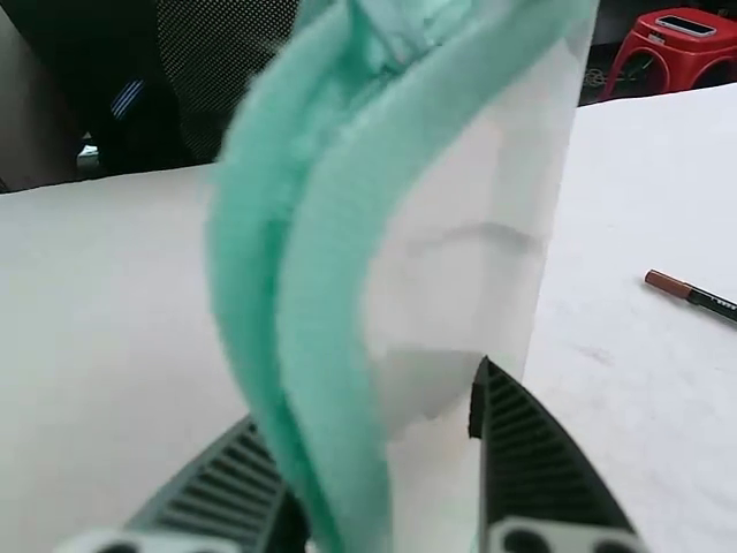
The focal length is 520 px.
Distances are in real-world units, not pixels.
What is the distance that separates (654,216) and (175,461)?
35.6cm

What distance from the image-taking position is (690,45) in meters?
1.401

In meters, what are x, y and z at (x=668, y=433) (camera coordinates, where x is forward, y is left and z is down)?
(0.255, -0.146, 0.077)

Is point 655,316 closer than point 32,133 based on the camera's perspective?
Yes

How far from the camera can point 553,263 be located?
34.9 centimetres

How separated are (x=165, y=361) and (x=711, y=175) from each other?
42.9 cm

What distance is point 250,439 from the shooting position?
0.337 feet

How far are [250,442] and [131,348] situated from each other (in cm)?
23.1

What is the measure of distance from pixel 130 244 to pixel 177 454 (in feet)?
0.588

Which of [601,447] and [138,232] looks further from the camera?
[138,232]

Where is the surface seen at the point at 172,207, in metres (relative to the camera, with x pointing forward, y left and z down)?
(0.404, 0.153, -0.053)

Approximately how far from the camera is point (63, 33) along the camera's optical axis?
0.499 m

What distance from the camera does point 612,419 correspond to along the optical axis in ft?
0.859

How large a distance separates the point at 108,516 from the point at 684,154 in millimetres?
485

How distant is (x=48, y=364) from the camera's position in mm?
295

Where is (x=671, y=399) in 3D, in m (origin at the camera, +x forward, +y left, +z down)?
(0.270, -0.156, 0.063)

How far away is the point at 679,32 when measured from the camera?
142.7cm

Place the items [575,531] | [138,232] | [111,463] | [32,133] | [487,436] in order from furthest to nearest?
[32,133]
[138,232]
[111,463]
[487,436]
[575,531]

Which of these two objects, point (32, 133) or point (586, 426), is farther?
point (32, 133)

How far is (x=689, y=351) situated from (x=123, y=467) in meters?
0.303

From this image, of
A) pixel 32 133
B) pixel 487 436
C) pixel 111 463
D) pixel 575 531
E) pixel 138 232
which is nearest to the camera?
pixel 575 531

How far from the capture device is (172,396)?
277 millimetres

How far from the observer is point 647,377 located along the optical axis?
28.0 centimetres
